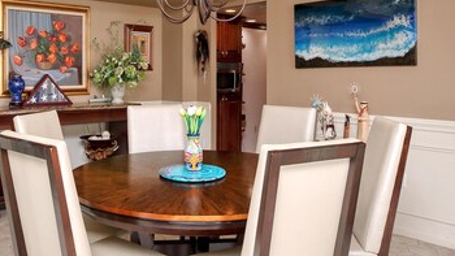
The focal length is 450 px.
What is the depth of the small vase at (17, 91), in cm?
416.0
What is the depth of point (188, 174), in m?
2.233
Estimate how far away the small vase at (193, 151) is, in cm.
229.5
